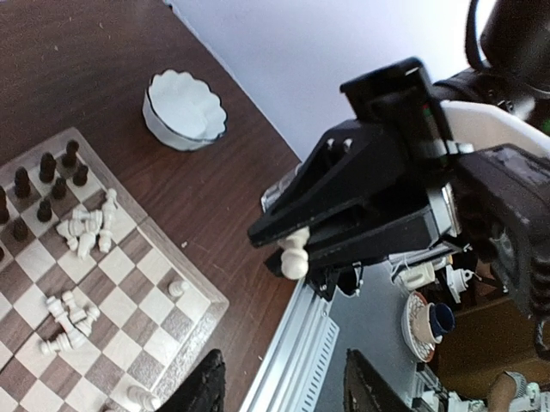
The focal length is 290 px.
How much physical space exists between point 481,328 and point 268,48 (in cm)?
244.9

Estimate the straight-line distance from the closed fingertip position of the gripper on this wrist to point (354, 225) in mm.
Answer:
67

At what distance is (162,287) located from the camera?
284 mm

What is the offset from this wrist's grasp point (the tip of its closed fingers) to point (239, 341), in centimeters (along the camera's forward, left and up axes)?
(25.8, 5.8, -11.2)

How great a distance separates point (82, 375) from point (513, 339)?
2.500 meters

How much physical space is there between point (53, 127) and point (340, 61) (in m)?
0.525

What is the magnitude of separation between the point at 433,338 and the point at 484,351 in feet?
5.648

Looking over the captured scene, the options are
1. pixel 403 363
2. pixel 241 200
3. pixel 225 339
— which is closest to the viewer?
pixel 225 339

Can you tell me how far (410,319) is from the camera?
67.6 cm

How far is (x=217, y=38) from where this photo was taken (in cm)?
58.0

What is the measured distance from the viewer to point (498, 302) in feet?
6.194

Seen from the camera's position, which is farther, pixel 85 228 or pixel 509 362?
pixel 509 362

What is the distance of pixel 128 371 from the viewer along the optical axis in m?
0.220

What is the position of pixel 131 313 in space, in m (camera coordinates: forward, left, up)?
(0.247, 0.148, -0.097)

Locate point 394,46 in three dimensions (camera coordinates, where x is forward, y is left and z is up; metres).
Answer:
(0.481, -0.220, 0.334)

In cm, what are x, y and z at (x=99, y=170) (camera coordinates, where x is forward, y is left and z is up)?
(27.5, 20.4, 4.9)

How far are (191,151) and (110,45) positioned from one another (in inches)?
9.54

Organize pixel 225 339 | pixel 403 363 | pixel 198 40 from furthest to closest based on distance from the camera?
pixel 403 363 → pixel 198 40 → pixel 225 339

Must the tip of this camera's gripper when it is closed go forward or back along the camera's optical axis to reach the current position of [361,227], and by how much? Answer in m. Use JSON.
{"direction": "forward", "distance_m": 0.031}

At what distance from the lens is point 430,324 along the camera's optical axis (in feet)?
2.123

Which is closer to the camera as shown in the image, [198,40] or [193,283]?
[193,283]

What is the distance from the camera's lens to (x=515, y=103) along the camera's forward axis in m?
0.125

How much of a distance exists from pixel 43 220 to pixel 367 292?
616mm

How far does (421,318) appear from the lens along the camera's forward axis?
0.669 metres

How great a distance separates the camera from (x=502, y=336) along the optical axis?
166.7cm

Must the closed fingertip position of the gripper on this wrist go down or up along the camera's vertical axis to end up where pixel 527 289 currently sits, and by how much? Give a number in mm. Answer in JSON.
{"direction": "up", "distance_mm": 32}
